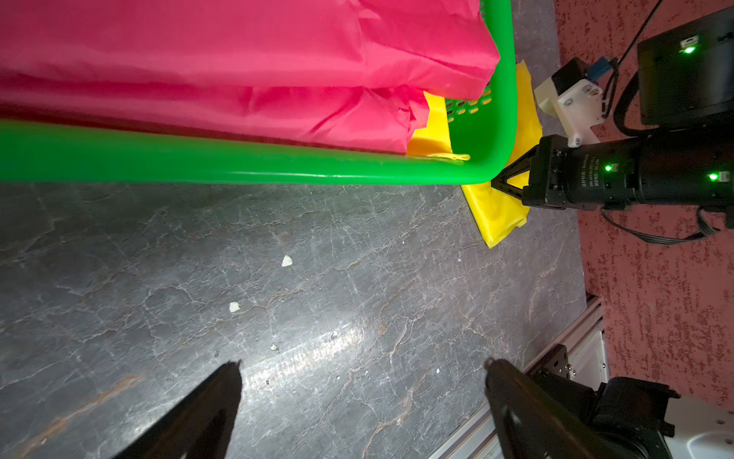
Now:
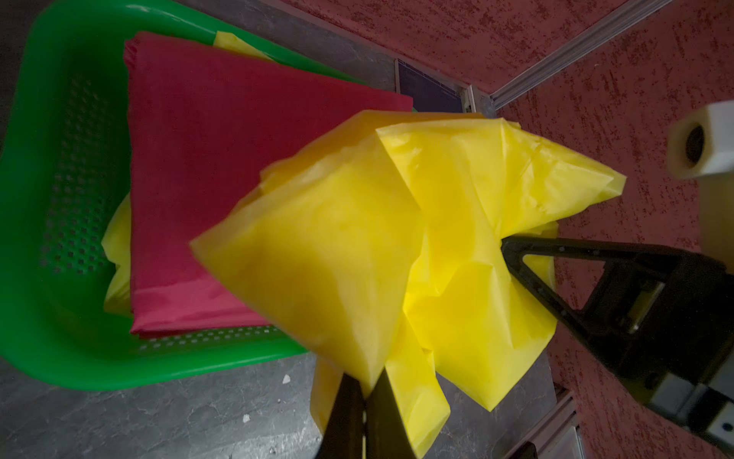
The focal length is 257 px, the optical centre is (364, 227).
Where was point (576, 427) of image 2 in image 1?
[601, 331]
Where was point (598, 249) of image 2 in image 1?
moved
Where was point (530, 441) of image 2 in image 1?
[560, 343]
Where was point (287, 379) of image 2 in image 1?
[287, 261]
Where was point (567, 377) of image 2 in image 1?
[598, 284]
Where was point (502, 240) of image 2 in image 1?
out of view
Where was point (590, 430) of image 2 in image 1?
[616, 334]
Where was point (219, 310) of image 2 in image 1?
[126, 67]
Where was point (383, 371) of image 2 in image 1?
moved
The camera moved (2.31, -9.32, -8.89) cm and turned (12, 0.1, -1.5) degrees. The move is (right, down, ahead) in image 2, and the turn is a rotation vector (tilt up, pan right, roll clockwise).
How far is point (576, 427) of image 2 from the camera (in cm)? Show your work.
In image 1: (601, 331)
Lens distortion: small, but non-square pixels can throw off triangulation
Estimated depth ≈ 60.2 cm
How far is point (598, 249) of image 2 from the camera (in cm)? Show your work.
In image 1: it moved, so can't triangulate
Estimated depth ≈ 14.5 cm
